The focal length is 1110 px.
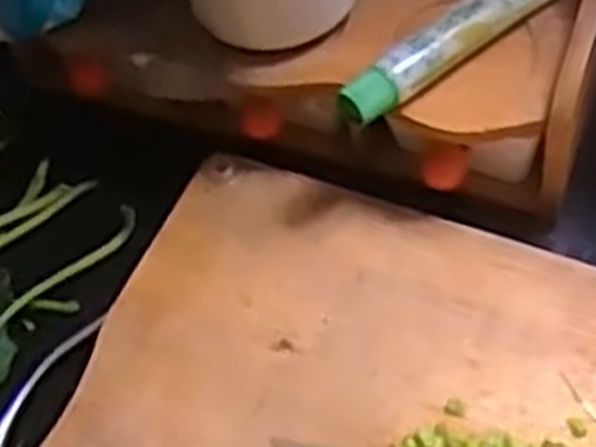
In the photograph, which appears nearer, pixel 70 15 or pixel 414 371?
pixel 414 371

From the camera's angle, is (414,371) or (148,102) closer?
(414,371)

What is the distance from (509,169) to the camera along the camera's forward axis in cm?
56.0

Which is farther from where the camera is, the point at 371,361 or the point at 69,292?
the point at 69,292

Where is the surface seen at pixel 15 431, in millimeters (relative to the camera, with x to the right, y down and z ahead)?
(-133, 98, 532)

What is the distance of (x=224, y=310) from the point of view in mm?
541

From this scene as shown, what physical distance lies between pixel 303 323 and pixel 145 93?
15.8 centimetres

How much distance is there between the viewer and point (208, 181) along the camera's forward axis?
59.2 centimetres

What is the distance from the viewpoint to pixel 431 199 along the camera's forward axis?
24.31 inches

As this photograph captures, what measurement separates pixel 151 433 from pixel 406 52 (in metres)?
0.21

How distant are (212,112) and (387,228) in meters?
0.12

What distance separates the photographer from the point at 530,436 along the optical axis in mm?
491

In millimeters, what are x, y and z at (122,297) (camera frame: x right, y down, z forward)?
(-87, 36, 556)

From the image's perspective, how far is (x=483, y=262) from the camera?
0.55 m

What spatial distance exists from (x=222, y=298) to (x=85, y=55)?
0.16 metres

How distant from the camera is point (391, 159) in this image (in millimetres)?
595

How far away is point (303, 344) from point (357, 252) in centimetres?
5.7

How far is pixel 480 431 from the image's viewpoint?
493 millimetres

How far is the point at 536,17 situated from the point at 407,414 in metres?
0.21

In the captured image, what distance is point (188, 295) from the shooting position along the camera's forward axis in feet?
1.80

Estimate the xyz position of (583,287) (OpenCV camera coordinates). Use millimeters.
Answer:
(137, 30, 530)
